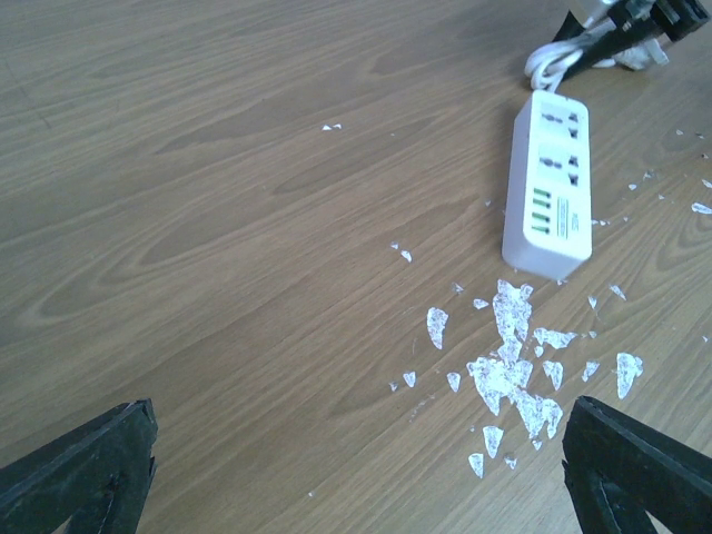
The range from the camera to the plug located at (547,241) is 28.1 cm.
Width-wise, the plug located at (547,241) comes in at 5.6 cm.
